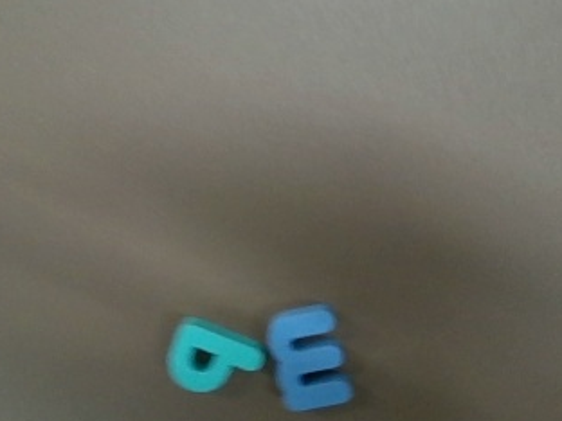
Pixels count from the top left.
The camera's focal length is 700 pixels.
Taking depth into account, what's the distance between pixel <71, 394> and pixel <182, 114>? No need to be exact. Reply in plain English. The real-world distance between pixel <71, 394> and pixel <182, 114> is approximately 0.12 m.
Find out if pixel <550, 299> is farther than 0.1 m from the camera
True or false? true
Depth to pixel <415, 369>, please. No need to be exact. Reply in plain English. The distance from the camera to pixel <415, 369> comes out to 0.25 m.
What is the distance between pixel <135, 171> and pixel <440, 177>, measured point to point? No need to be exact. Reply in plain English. The straight-line distance between pixel <135, 171> and pixel <440, 177> is 0.10 m.
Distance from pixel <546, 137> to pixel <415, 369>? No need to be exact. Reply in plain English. The distance from pixel <415, 369> to pixel <546, 137> is 0.09 m.
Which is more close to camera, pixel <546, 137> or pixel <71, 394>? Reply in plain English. Between pixel <546, 137> and pixel <71, 394>, the lens is nearest to pixel <546, 137>.
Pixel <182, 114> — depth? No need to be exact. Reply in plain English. From the viewpoint of this photo, pixel <182, 114> is 0.24 m away.
